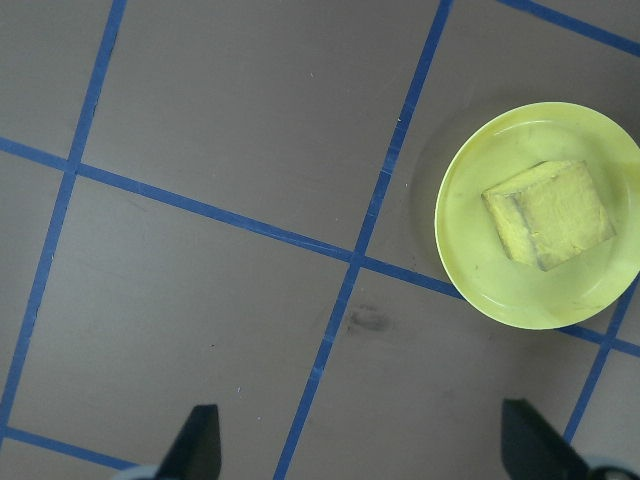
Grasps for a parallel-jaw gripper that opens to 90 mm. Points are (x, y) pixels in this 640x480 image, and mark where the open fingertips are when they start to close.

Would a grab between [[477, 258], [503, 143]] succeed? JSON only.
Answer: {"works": false, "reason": "slips"}

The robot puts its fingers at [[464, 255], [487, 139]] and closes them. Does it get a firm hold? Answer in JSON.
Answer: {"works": false, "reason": "slips"}

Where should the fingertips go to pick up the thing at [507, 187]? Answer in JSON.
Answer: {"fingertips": [[524, 268], [550, 155]]}

